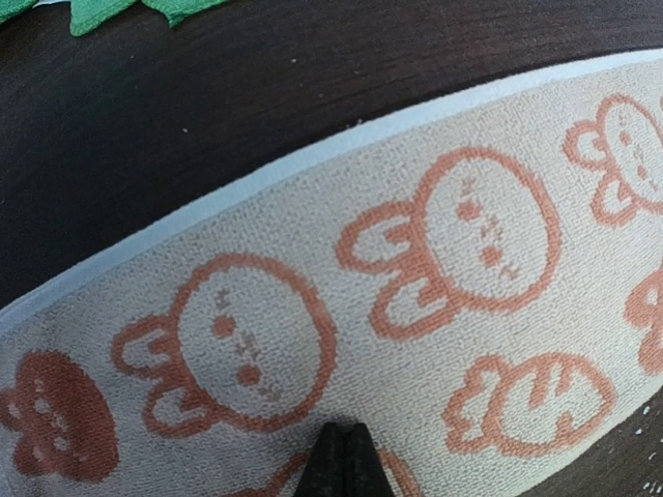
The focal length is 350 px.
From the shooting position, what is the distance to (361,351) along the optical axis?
0.297 feet

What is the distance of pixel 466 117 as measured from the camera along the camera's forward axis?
3.86 inches

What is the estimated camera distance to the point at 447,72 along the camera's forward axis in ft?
0.336

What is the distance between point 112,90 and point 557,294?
6.59 inches

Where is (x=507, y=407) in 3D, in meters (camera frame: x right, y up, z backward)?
(0.050, -0.045, -0.090)

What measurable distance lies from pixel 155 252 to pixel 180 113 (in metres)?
0.046

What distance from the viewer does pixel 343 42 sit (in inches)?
4.00

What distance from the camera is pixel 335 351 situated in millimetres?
90

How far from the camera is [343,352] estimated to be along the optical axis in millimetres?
90

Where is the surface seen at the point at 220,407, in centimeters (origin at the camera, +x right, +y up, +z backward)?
(-3.3, -4.1, -8.7)

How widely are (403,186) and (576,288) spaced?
6.5 centimetres

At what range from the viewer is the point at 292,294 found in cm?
9.1

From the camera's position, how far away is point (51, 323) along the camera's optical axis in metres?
0.087

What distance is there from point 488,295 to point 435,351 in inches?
0.86

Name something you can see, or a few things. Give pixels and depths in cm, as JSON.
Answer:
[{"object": "cloth", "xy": [363, 378], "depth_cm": 9.0}]
